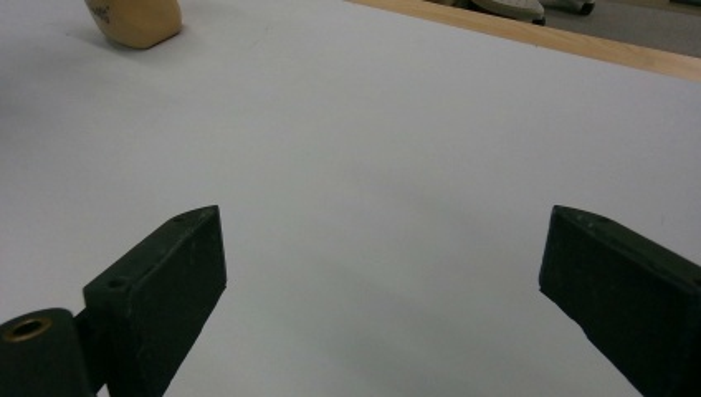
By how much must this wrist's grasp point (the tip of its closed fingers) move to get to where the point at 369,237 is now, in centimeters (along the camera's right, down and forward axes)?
(0.2, 1.5, 8.5)

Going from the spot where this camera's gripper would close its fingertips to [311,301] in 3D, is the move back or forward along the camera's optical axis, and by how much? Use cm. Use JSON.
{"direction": "forward", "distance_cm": 6.2}

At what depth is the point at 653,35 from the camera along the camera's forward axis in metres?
1.583

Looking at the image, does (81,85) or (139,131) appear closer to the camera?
(139,131)

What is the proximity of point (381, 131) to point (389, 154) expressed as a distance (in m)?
0.024

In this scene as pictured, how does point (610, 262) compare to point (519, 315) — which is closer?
point (610, 262)

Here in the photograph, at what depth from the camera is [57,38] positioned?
36.2 cm

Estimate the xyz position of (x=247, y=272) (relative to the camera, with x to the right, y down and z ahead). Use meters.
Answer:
(-0.053, 0.038, 0.186)

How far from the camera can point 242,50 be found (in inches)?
13.31

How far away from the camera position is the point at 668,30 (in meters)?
1.603

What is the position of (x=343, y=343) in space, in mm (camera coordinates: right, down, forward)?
(-3, 65, 161)

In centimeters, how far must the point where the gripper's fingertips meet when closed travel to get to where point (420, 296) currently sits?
7.9

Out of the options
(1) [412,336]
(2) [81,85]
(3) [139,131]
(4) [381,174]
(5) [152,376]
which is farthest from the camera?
(2) [81,85]

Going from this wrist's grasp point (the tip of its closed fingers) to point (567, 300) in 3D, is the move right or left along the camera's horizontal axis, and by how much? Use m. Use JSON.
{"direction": "right", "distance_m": 0.044}

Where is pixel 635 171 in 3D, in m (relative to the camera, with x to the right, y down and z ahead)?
(0.181, -0.017, 0.226)

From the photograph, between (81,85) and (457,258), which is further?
(81,85)

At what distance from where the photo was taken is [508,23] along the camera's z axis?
41.0 cm

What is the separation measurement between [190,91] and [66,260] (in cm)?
16.0

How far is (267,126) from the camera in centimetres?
26.3

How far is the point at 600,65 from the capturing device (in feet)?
1.018

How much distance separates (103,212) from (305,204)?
12.1 cm

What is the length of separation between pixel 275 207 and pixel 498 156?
0.148 m

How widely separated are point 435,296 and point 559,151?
0.142 metres

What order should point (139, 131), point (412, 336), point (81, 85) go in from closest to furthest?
1. point (412, 336)
2. point (139, 131)
3. point (81, 85)

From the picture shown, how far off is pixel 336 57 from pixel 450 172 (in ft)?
0.550

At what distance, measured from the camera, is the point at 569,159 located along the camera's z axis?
23.4 centimetres

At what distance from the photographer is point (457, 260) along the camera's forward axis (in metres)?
0.187
